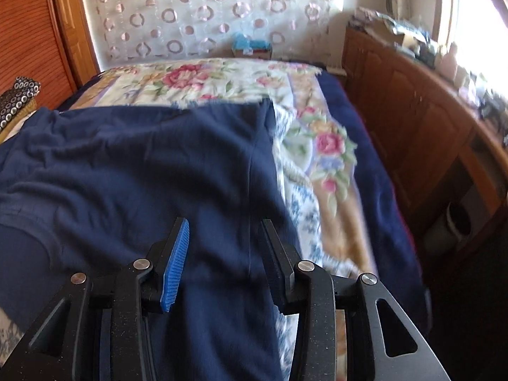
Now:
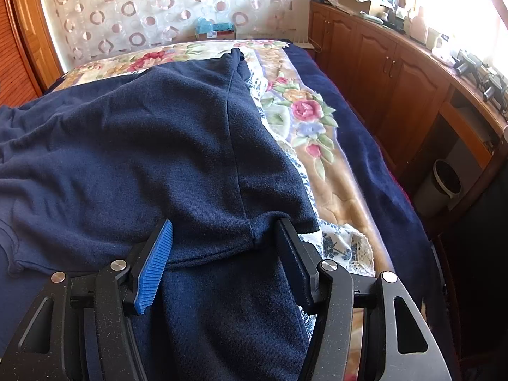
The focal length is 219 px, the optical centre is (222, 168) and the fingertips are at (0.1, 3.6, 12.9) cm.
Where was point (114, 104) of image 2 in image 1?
[156, 141]
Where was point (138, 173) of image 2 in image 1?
[173, 206]
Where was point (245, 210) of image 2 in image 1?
[250, 250]
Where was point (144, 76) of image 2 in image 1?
[183, 118]
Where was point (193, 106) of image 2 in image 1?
[223, 157]
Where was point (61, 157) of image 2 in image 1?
[105, 178]
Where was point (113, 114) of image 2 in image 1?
[155, 150]
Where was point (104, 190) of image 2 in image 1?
[144, 217]
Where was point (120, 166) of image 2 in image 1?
[158, 196]
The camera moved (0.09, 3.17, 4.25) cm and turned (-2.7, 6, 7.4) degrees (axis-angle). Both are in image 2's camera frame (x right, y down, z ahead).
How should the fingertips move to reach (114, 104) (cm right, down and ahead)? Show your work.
In image 1: (156, 141)
Lens distortion: too large to triangulate
Depth by eye ≈ 16.9 cm
Right of the camera ≈ -9.5 cm
Down from the camera ≈ -5.6 cm
Offset = (right, down, depth) - fingertips = (-9.5, -5.6, 16.9) - (0.1, 3.6, 12.9) = (-9.6, -9.2, 4.0) cm
Is that point where the fingertips would close? no
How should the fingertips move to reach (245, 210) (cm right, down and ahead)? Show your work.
In image 1: (250, 250)
Lens distortion: too large to triangulate
Depth by eye ≈ 11.4 cm
Right of the camera = (x - centre x) * depth / focal length = (245 - 222) * 11.4 / 219 = 1.2 cm
Down from the camera = (y - centre y) * depth / focal length = (210 - 168) * 11.4 / 219 = 2.2 cm
Offset = (right, down, depth) - fingertips = (1.2, 2.2, 11.4) - (0.1, 3.6, 12.9) = (1.1, -1.4, -1.5) cm
Is that point where the fingertips would close? maybe
